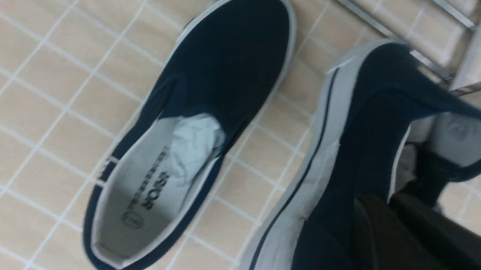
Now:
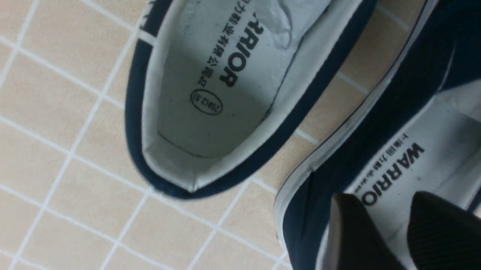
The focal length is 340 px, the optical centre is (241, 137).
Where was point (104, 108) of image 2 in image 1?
[60, 228]
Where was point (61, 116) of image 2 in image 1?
[28, 235]
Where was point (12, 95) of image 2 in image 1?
out of view
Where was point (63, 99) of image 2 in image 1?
[31, 223]
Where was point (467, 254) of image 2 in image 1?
on the gripper
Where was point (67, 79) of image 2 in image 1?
[37, 209]
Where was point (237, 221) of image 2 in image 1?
out of view
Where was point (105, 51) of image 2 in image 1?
[67, 191]
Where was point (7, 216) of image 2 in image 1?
out of view
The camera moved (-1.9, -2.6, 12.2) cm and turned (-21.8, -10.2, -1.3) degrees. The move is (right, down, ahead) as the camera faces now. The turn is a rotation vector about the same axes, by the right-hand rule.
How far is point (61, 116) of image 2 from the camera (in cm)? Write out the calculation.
In image 1: (28, 235)
Lens distortion: small
Without the rotation = (28, 235) rotated by (21.8, 10.2, 1.3) degrees = (109, 96)
Parallax in x = 109 − 61 = 48 px
Pixels from centre = 109 − 241 = -132 px
Depth = (focal length × move right − pixels from centre × move ahead) / parallax = (340 × (-1.9) − (-132) × 12.2) / 48 = (-646 − (-1610.4)) / 48 = 964.4 / 48 = 20.1 cm
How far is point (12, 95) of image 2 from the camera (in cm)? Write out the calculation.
In image 1: out of view, so can't triangulate
Depth ≈ 19.2 cm
